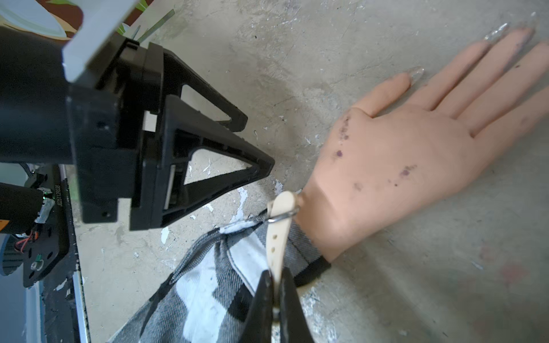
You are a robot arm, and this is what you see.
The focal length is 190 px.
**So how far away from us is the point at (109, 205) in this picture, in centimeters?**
9.1 cm

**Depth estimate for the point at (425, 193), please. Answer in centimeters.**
10.7 cm

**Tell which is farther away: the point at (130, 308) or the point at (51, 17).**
The point at (51, 17)

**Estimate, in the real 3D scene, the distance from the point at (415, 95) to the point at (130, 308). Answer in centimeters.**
31.7 cm

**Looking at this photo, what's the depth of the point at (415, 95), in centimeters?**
13.2 cm

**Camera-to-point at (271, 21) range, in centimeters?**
26.0 cm

